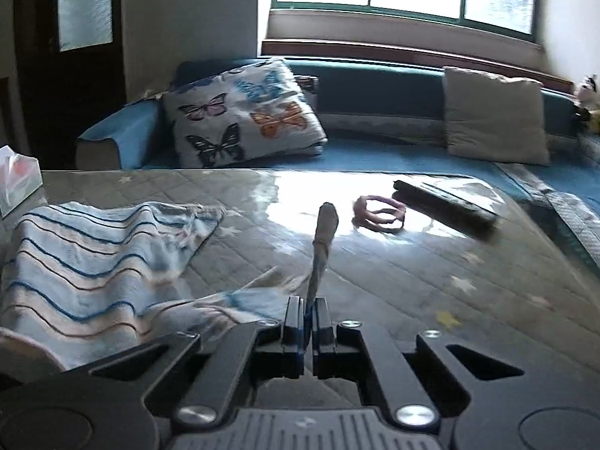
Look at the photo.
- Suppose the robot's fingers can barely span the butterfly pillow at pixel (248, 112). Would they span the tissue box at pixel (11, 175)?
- Yes.
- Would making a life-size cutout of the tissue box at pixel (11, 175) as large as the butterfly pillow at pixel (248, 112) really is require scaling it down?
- No.
